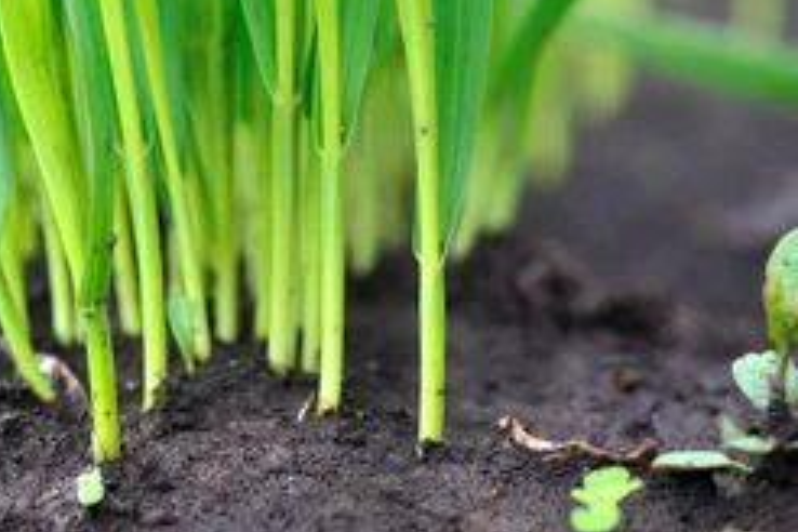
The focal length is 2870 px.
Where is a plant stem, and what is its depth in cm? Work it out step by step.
Pixel: (283, 235)
Endpoints: (280, 371), (283, 92)
Span in the image = sqrt((283 - 280)^2 + (371 - 92)^2) = 279 px
Physical span ≈ 3.3 cm
Distance = focal length * physical span / span in the image = 2870 * 3.3 / 279 = 33.9 cm
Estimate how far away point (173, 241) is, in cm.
34.6
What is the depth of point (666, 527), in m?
0.311
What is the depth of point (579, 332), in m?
0.386
